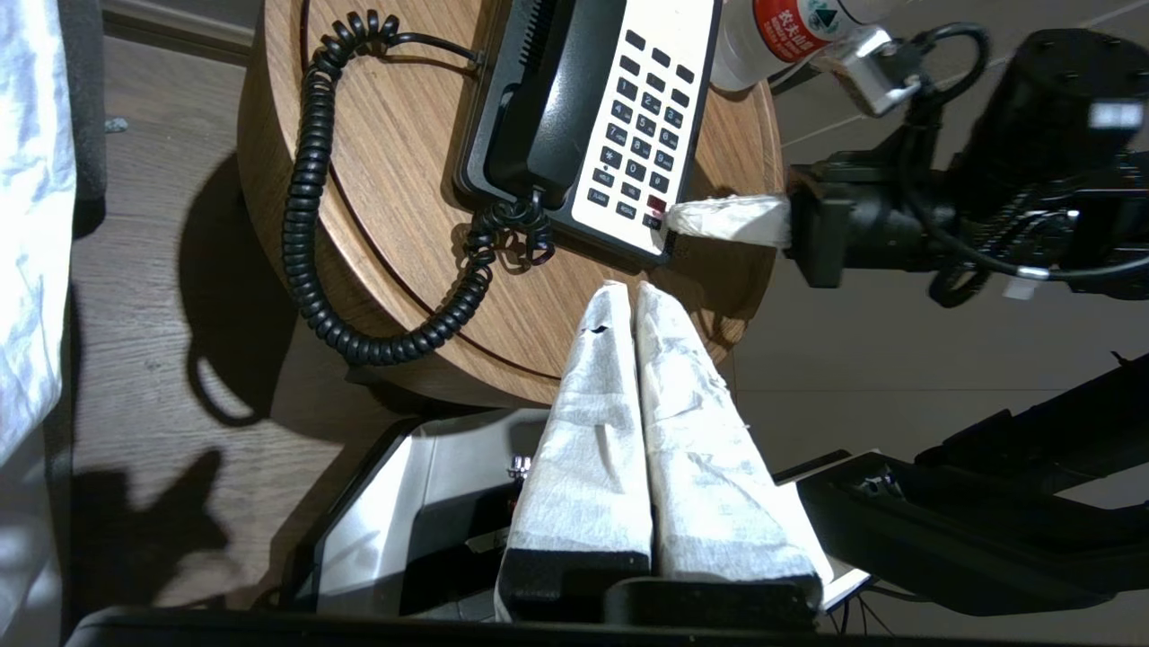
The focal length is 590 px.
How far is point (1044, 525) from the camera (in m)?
0.30
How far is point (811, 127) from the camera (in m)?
1.18
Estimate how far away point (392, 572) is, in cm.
69.1
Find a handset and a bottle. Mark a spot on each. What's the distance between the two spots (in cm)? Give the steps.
Handset: pixel (568, 52), depth ≈ 31.9 cm
Bottle: pixel (772, 30), depth ≈ 41.9 cm
Difference in the image plane ≈ 15.8 cm
Depth difference = 41.9 − 31.9 = 10.0 cm
Straight-line distance = √(difference in the image plane² + depth difference²) = √(15.8² + 10.0²) = 18.7 cm
